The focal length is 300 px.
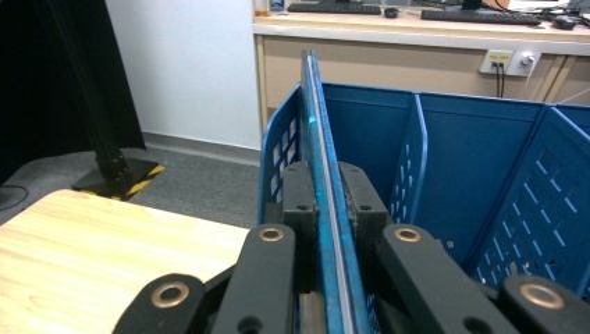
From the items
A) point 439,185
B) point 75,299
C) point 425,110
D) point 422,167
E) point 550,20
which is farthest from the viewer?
point 550,20

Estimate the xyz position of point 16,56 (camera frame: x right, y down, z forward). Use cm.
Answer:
(-109.8, -43.8, 118.8)

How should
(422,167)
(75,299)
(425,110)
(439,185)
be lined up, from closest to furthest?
(422,167) → (425,110) → (439,185) → (75,299)

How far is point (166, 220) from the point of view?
0.49m

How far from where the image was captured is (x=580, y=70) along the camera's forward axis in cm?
110.2

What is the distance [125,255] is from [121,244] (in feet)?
0.09

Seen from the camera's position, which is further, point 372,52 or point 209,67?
point 209,67

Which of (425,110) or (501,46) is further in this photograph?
(501,46)

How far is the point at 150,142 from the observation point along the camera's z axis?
184.5cm

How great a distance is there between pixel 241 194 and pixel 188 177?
1.074 feet

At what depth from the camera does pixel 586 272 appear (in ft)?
0.47

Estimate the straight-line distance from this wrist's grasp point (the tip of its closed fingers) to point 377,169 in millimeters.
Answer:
150

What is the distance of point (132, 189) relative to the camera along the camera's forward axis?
1.50 m

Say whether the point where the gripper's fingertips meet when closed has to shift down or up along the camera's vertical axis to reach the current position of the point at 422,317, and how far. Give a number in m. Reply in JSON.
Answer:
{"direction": "down", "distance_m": 0.019}

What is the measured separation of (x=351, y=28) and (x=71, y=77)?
46.34 inches

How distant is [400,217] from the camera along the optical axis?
0.20 meters

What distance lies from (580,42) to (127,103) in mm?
1816

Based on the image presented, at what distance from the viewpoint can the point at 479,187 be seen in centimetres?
23.6

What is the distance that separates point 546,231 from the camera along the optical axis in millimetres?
177

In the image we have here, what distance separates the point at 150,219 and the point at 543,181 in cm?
50.0

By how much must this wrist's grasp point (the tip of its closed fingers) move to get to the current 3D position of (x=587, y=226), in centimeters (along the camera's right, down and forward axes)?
(13.4, 2.2, 3.4)

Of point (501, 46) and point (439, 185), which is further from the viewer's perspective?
point (501, 46)

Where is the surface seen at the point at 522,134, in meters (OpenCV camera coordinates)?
(0.158, -0.023, 0.207)

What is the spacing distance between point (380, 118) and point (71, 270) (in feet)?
1.47

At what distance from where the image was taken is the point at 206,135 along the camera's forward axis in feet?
5.64

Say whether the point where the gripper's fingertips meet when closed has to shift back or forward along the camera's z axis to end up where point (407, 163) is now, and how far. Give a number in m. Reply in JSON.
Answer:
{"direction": "forward", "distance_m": 0.083}

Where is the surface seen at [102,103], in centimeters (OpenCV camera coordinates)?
(-87.9, -29.0, 137.6)
